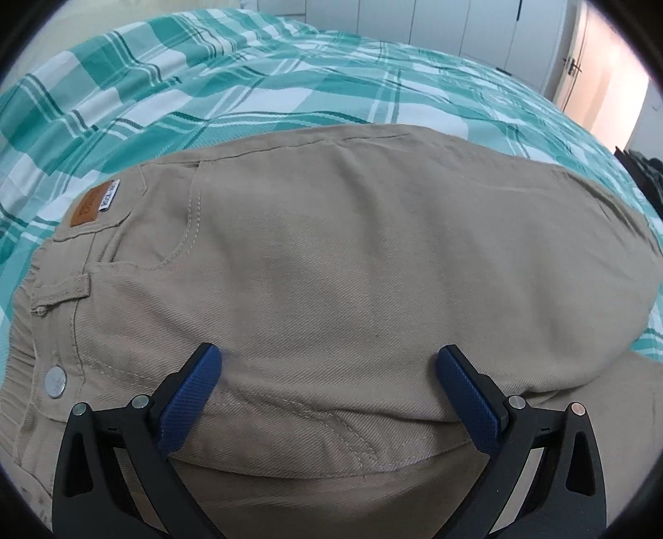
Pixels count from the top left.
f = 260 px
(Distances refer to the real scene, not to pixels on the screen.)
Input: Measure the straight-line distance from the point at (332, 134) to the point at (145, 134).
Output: around 20.8 centimeters
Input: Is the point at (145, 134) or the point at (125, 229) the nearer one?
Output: the point at (125, 229)
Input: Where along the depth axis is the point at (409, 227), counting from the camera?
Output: around 13.6 centimeters
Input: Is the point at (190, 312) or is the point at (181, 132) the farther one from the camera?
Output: the point at (181, 132)
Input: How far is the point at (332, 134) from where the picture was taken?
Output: around 17.8 centimeters
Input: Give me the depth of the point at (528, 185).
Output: around 17.5 centimeters
